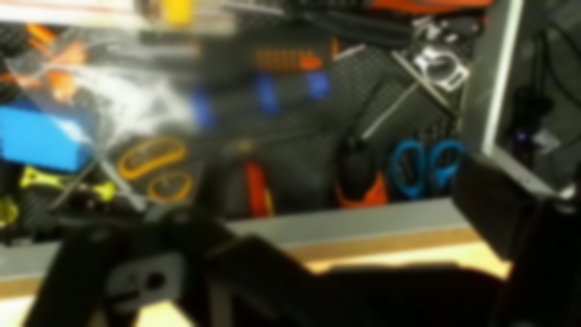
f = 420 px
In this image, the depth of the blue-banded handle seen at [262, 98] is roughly 33.8 centimeters.
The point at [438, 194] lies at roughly 42.1 centimeters from the camera.
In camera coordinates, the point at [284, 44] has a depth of 30.9 centimeters.
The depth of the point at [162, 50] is 31.6 centimeters.
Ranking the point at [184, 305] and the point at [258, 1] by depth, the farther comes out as the point at [258, 1].
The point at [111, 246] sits 10.0 centimeters from the camera.
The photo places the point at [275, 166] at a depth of 40.1 centimeters.
